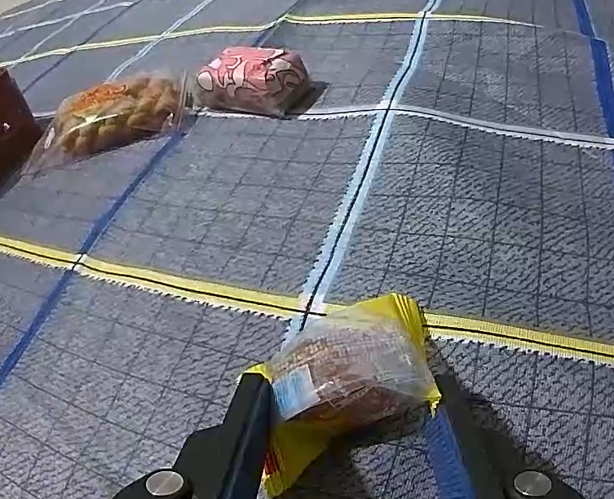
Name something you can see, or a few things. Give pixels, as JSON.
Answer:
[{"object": "yellow-edged clear snack packet", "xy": [352, 371]}]

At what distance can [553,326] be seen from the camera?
132 mm

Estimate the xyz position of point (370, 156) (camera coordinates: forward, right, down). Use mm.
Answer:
(202, 26, -38)

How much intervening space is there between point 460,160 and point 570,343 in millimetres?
90

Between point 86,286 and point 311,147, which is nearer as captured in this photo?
point 86,286

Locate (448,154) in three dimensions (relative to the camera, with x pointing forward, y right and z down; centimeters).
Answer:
(19.3, 5.6, -3.8)

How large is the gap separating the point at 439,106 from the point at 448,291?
0.350ft

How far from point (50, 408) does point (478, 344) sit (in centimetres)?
13.8

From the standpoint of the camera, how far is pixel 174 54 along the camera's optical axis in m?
0.33

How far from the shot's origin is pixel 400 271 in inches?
6.23

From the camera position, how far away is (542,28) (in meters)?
0.26

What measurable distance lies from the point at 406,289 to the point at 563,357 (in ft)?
0.17

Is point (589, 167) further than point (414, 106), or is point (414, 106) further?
point (414, 106)

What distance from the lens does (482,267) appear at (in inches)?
6.01

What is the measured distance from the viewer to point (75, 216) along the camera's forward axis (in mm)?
217

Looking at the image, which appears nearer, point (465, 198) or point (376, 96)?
point (465, 198)

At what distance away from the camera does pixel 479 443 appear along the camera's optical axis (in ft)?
0.29

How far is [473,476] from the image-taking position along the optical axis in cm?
7.8
